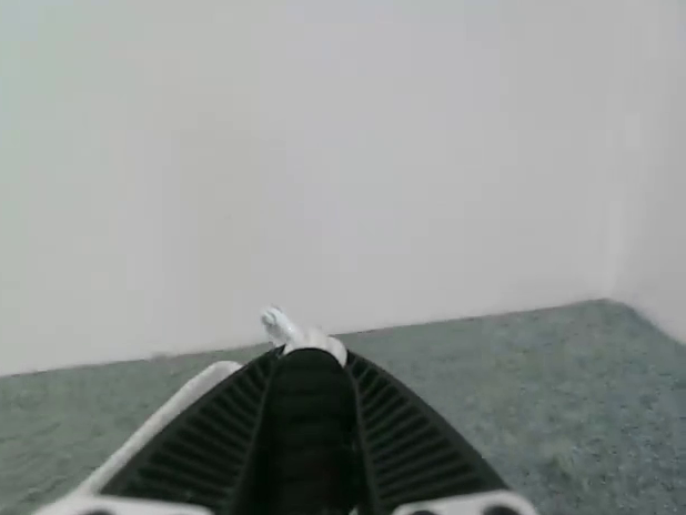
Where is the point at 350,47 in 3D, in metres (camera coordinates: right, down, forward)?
(0.006, -0.172, 0.408)

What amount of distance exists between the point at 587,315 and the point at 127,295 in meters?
0.432

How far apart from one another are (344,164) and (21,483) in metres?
0.334

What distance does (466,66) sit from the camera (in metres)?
0.434

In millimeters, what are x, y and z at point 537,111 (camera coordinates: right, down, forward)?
(181, -136, 464)

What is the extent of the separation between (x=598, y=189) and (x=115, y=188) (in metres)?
0.461

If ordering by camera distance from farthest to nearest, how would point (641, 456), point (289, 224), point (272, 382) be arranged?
1. point (289, 224)
2. point (641, 456)
3. point (272, 382)

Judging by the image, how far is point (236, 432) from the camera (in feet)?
0.305

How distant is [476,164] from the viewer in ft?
1.554

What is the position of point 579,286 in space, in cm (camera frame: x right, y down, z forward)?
(26.4, 3.3, 55.6)

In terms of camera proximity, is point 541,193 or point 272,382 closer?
point 272,382

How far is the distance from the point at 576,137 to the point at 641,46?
0.303 ft

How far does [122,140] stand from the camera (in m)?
0.397

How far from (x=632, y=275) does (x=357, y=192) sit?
29.1cm

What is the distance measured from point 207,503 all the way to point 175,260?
387mm

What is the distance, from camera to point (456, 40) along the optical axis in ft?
1.390

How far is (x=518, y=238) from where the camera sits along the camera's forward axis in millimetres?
515

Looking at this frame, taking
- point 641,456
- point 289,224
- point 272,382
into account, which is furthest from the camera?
point 289,224

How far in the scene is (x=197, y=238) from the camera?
43.9cm

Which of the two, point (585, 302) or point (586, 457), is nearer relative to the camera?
point (586, 457)

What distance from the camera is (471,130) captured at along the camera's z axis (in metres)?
0.459

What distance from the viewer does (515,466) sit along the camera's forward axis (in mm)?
326

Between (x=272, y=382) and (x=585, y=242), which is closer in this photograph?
(x=272, y=382)
